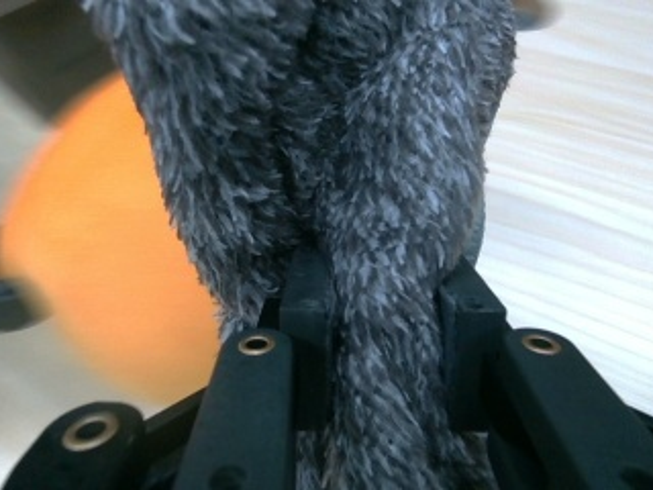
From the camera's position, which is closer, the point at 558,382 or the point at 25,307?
the point at 558,382

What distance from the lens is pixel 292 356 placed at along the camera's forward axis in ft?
0.222

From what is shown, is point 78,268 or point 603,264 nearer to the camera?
point 78,268

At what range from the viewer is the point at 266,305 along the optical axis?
0.279 ft

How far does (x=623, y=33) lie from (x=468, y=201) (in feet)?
0.959

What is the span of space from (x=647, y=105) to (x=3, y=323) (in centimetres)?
33.0

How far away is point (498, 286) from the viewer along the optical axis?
205mm

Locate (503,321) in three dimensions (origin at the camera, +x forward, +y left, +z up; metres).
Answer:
(0.072, -0.029, -0.013)

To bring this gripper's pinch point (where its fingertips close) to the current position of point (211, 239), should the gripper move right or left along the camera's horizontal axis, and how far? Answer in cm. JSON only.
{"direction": "left", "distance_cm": 3.2}

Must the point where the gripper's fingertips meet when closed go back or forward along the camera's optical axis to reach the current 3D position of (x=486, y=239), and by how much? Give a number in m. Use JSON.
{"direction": "forward", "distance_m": 0.105}

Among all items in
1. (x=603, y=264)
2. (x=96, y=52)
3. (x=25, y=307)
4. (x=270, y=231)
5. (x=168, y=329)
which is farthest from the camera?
(x=96, y=52)

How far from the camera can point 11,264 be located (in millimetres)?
149

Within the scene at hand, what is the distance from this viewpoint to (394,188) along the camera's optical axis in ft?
0.254

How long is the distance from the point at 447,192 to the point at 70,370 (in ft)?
0.650

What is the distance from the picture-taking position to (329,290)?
0.253 feet

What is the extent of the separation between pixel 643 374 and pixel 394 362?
16.4 centimetres

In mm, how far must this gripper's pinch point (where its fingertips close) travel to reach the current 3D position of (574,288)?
137

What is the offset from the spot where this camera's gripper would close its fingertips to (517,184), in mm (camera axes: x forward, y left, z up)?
(119, -90, 38)

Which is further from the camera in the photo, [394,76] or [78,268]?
[78,268]

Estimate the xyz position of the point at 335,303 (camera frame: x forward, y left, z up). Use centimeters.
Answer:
(7.8, -0.2, -1.0)

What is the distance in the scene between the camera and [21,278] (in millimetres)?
147

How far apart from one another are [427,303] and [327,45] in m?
0.049

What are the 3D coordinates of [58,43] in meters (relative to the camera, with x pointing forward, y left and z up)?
(0.241, 0.145, 0.109)

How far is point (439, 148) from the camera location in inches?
3.04

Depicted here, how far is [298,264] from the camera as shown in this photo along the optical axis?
8.3 centimetres

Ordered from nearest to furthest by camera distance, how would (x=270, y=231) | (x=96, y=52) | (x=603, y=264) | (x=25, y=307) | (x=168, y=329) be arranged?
1. (x=270, y=231)
2. (x=168, y=329)
3. (x=25, y=307)
4. (x=603, y=264)
5. (x=96, y=52)

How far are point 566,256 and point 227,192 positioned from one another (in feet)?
0.610
